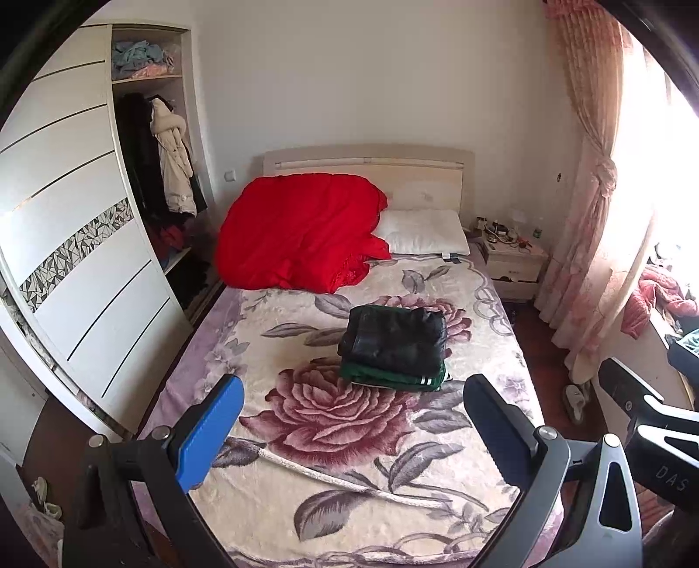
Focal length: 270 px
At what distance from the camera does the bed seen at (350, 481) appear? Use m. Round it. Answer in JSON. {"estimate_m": 0.56}
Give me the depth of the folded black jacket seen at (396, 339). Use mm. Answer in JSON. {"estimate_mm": 743}
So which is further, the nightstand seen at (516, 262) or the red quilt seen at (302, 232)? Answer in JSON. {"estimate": "nightstand"}
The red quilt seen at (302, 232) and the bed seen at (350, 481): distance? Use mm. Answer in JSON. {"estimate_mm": 1025}
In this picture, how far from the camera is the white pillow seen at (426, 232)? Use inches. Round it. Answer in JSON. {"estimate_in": 57}
